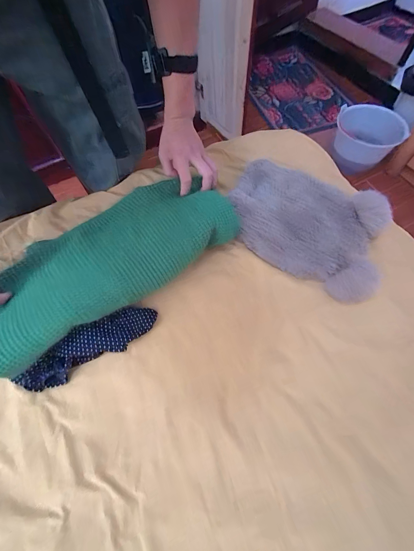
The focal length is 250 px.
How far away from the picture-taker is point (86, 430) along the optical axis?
14.49 inches

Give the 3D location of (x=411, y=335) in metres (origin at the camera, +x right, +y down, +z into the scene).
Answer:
(0.330, 0.097, 0.404)

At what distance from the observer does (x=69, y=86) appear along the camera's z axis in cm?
41.0

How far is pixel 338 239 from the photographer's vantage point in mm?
445

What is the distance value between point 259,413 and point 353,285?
0.247 metres

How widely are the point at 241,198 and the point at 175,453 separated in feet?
1.435

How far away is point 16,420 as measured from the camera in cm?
37.4

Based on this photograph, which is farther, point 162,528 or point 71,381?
point 71,381

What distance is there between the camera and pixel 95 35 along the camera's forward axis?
15.15 inches

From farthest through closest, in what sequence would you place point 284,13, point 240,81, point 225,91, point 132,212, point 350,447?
1. point 284,13
2. point 225,91
3. point 240,81
4. point 132,212
5. point 350,447

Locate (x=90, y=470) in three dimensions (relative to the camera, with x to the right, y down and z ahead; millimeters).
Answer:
(-161, 269, 344)

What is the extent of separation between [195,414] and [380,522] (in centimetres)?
26.1

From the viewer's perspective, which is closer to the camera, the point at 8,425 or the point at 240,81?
the point at 8,425

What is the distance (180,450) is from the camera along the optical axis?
0.354 m

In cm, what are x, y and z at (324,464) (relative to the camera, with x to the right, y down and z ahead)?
(15.8, 25.4, 33.7)

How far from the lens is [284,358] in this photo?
401mm

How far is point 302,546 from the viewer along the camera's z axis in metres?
0.299

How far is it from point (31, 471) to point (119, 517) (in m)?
0.136

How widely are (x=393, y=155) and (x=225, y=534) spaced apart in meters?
1.514

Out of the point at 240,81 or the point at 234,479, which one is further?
the point at 240,81

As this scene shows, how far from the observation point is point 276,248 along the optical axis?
1.482 feet

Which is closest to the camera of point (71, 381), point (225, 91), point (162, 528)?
point (162, 528)

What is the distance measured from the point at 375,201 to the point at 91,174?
583 millimetres
